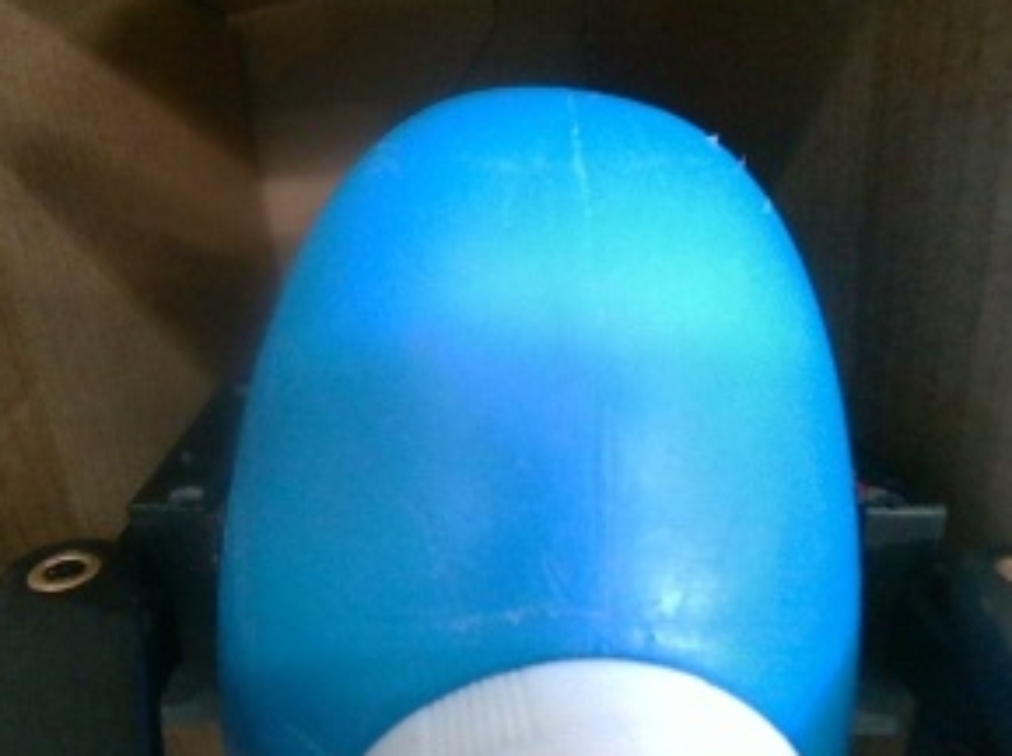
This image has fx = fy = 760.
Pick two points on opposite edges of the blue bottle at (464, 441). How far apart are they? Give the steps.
Physical size ≈ 5.9 cm
Edges: (239, 441), (845, 441)
Apparent size = 845 - 239 = 606 px
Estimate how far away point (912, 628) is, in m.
0.074
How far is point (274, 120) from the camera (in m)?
0.211
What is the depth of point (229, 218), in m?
0.192
